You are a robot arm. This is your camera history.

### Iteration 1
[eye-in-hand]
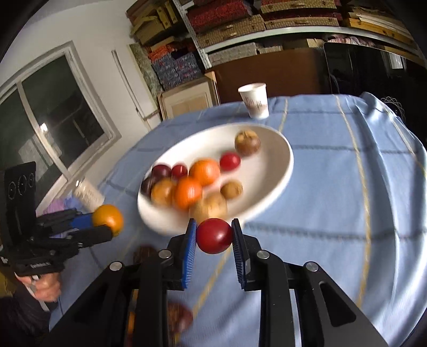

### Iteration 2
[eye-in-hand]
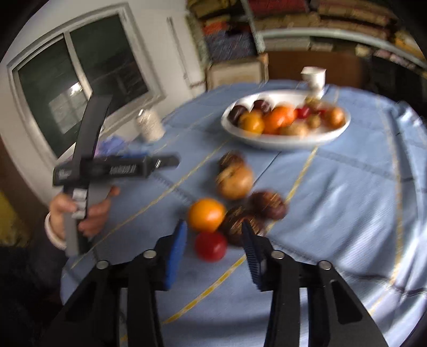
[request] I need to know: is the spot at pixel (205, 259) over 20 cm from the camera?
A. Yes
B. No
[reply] B
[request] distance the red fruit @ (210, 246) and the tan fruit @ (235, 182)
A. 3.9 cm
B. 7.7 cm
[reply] B
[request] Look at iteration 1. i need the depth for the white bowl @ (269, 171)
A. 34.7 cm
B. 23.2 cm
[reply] B
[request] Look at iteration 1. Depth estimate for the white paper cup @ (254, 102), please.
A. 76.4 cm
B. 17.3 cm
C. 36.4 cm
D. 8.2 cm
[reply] C
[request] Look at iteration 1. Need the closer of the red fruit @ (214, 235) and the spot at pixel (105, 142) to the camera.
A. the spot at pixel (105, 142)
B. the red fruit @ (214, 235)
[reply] B
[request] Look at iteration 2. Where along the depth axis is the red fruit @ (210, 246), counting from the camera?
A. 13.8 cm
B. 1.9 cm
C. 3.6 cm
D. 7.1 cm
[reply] A
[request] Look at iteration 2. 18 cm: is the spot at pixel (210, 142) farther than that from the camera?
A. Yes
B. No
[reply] A
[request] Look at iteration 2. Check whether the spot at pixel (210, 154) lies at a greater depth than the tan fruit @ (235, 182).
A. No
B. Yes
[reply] B
